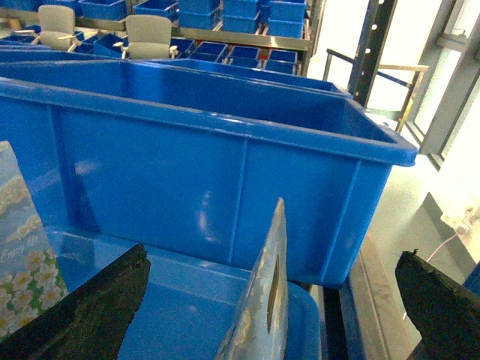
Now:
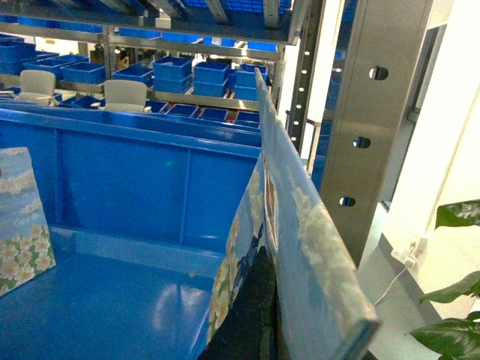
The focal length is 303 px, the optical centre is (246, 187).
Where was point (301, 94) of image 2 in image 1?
[373, 34]
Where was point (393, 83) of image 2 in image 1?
out of view
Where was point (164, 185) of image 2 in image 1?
[207, 187]
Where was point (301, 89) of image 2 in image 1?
[374, 27]
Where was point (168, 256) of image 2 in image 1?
[213, 280]
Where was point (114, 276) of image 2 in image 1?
[144, 311]
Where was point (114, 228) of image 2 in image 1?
[141, 236]
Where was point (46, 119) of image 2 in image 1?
[34, 90]
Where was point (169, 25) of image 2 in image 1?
out of view
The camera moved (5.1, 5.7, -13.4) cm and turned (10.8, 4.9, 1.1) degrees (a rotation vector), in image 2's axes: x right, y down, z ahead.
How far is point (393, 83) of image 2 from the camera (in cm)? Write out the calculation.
Match in image 1: out of view, so can't triangulate
Estimated depth ≈ 20.2 cm
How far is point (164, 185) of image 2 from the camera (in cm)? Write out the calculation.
Match in image 1: (207, 187)
Lens distortion: small
With the camera's turn undone = (207, 187) rotated by (-10.8, -4.9, -1.1) degrees = (180, 246)
Disparity in y = 246 - 185 = 61 px
Pixels from centre = 246 - 187 = 59 px
Depth = (focal length · move down - pixels from centre · move ahead) / disparity = (303 · 5.7 - 59 · (-13.4)) / 61 = (1727.1 - (-790.6)) / 61 = 2517.7 / 61 = 41.3 cm
